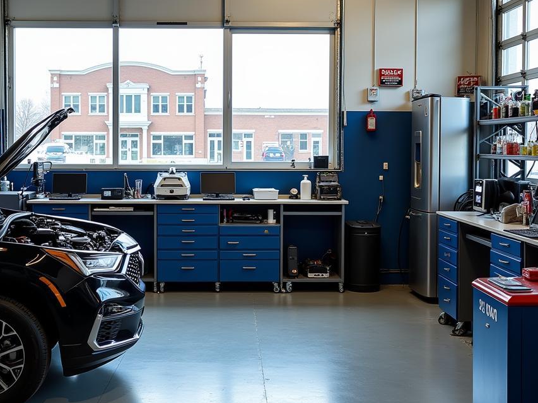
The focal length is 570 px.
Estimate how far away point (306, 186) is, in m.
6.348
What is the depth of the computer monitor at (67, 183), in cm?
646.9
